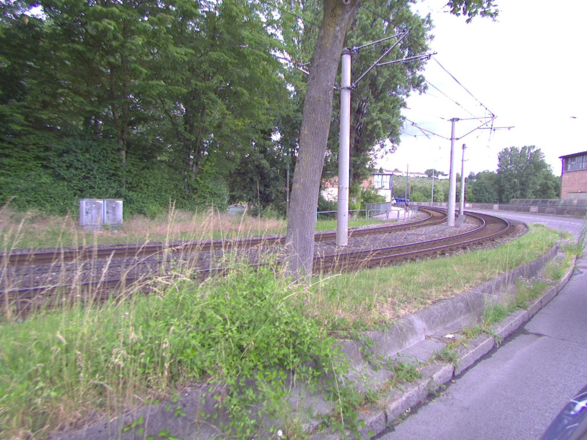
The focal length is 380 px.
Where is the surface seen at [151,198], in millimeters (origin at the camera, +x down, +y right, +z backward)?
(-1014, -6893, -18136)

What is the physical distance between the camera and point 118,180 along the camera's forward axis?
1677cm

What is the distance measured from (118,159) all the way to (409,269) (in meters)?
14.4

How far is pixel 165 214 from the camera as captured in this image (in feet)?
57.8

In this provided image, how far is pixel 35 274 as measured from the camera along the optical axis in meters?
6.84

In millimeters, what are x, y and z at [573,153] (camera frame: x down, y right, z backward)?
(-9877, 42995, -60081)

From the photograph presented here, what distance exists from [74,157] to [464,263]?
14768 mm

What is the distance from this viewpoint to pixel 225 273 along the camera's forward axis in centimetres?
834

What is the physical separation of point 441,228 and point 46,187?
748 inches

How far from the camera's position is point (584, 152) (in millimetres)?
57673

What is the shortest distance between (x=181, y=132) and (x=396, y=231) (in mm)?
11509

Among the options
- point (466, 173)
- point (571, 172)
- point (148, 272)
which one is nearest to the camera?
point (148, 272)

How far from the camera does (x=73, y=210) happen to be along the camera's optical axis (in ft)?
49.7

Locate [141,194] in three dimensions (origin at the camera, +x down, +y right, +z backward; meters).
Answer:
(-1.19, -7.24, -17.77)

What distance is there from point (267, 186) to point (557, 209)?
36510mm

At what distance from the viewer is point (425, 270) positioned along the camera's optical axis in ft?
22.0

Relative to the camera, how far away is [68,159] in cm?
1498

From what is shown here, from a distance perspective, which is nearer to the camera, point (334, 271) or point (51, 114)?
point (334, 271)

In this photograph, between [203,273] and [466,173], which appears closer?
[203,273]

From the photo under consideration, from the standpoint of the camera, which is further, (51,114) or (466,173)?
(466,173)

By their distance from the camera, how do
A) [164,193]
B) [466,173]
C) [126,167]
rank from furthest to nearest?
1. [466,173]
2. [164,193]
3. [126,167]

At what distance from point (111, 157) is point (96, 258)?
361 inches

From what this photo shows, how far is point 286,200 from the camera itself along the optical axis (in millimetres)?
31367
